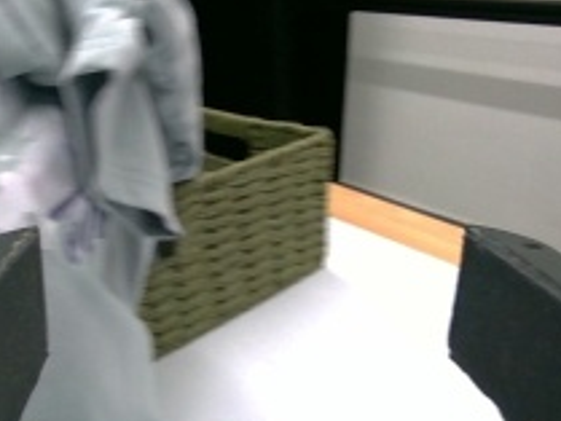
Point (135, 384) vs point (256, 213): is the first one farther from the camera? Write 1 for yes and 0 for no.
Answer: 0
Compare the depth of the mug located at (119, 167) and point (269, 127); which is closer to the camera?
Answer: mug not found
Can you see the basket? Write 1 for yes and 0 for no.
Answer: 1
